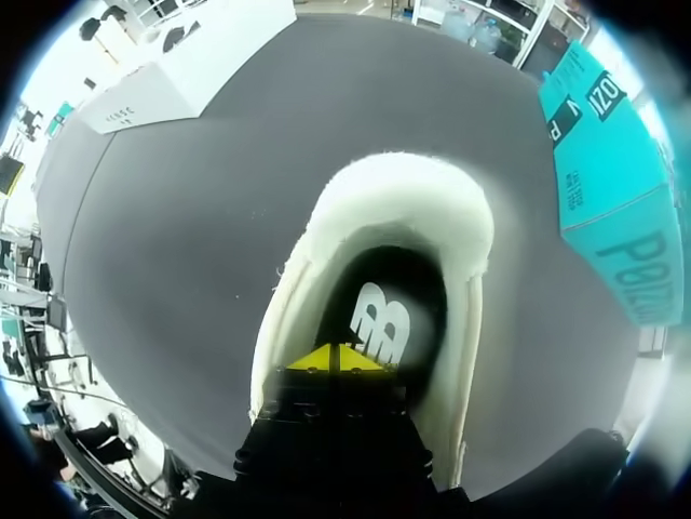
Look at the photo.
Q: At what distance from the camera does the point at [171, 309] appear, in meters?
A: 0.157 meters
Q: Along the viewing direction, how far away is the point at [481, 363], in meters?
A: 0.139 meters
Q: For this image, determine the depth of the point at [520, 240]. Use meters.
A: 0.152 meters
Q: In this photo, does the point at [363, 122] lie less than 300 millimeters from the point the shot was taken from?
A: yes
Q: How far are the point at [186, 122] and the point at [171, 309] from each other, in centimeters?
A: 21.6 centimeters
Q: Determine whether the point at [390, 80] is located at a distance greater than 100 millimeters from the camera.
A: yes
